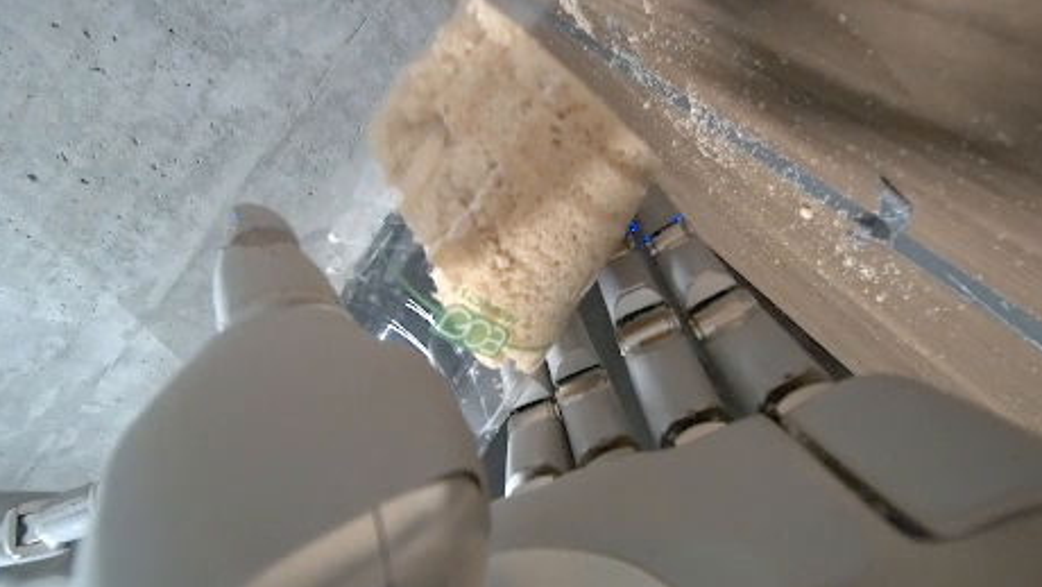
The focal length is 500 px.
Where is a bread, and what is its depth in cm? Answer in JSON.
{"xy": [499, 191], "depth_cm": 11.7}
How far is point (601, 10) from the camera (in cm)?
27.2
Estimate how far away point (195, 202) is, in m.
0.850
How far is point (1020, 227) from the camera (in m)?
0.136
